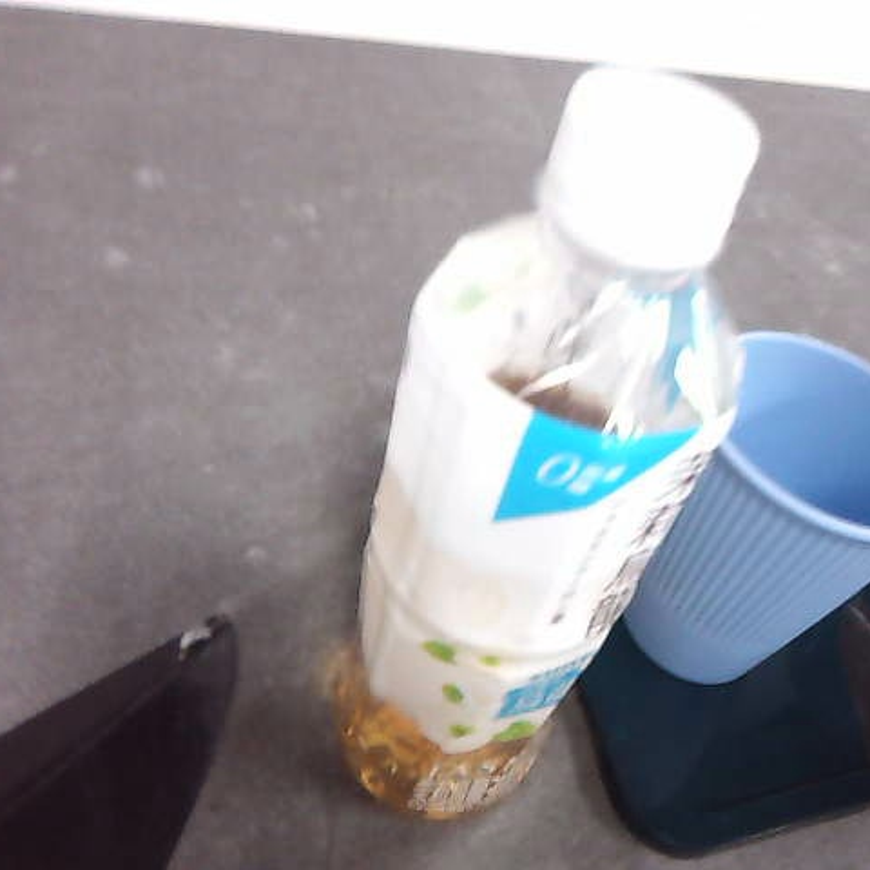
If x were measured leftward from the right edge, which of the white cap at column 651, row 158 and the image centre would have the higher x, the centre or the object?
the centre
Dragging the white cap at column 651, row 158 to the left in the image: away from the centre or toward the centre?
toward the centre
